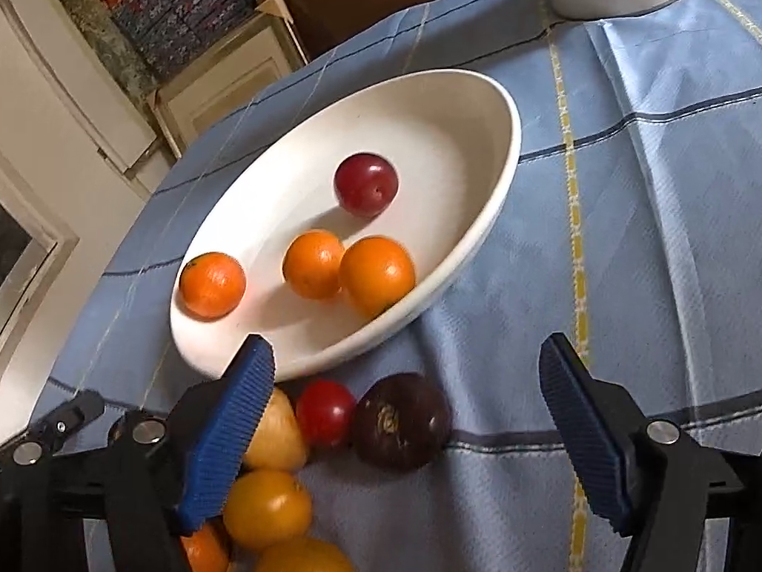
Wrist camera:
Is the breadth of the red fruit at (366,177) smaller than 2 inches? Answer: yes
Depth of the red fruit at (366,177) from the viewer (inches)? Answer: 10.3 inches
